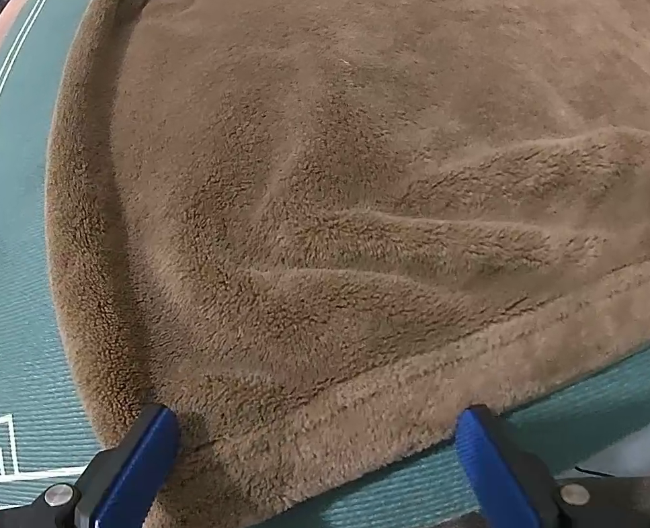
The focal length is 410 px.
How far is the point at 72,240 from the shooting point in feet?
0.45

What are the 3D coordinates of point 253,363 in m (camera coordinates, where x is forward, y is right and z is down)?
(0.120, -0.021, 0.030)

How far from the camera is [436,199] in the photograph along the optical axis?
143 mm

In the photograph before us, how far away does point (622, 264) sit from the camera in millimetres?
128

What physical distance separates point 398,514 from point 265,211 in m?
0.11

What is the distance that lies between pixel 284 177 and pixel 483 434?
4.24 inches

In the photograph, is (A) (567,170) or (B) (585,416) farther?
(A) (567,170)

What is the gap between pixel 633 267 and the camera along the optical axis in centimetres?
12.7

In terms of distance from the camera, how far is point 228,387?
11.7 cm

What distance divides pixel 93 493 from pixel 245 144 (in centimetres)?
13.2

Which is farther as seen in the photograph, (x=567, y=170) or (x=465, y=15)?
(x=465, y=15)

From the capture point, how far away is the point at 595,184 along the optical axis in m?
0.14

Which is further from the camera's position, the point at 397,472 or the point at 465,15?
the point at 465,15

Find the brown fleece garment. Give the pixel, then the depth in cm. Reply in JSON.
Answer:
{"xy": [392, 191], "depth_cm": 14.5}

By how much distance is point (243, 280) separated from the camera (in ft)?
0.43

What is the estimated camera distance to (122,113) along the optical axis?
17.7 centimetres

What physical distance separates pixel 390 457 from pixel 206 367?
6.3 centimetres

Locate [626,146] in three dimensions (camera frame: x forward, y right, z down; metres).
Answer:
(0.141, 0.133, -0.055)
